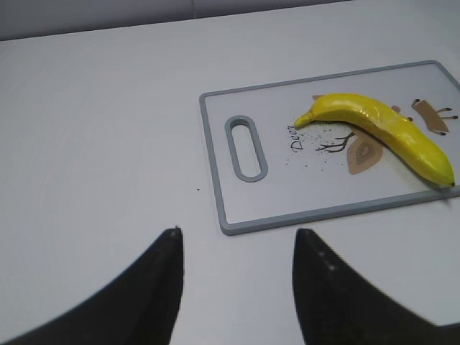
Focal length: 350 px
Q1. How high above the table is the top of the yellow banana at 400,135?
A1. 0.040 m

